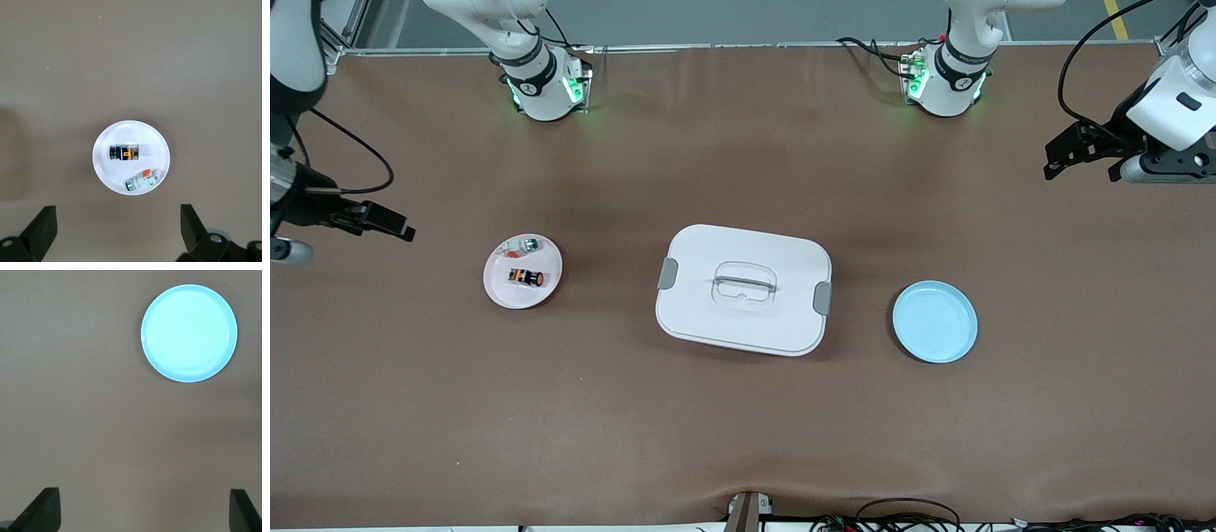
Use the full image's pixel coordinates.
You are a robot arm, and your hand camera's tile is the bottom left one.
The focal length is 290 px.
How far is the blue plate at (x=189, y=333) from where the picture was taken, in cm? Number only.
56.8
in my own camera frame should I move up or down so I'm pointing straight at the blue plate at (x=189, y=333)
up
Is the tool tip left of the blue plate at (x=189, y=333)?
Yes
